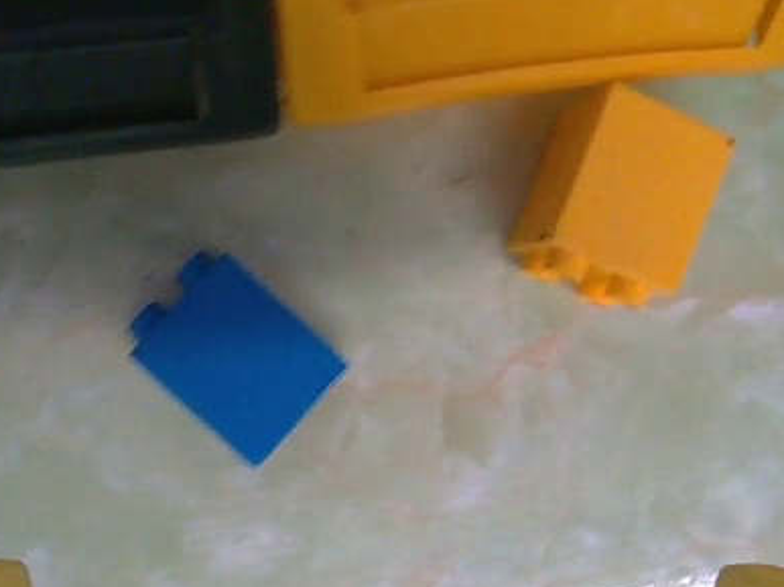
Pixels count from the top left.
**Question:** To get the orange bin at <565, 11> over to the loose blue brick at <234, 358>, would it have to go right or left in the image?
**Answer:** left

**Question:** Given that the stray orange-yellow brick at <620, 200> won't move, must the loose blue brick at <234, 358> go left or right to reach it?
**Answer:** right

**Question:** Answer down or up: on screen, which way is the loose blue brick at <234, 358> from the orange bin at <565, 11>?
**Answer:** down

**Question:** Which way does the loose blue brick at <234, 358> have to go in the picture to reach the stray orange-yellow brick at <620, 200>? Up or down?
**Answer:** up

**Question:** is the loose blue brick at <234, 358> narrow enough for a gripper opening of 2 cm? (Y/N)
**Answer:** N

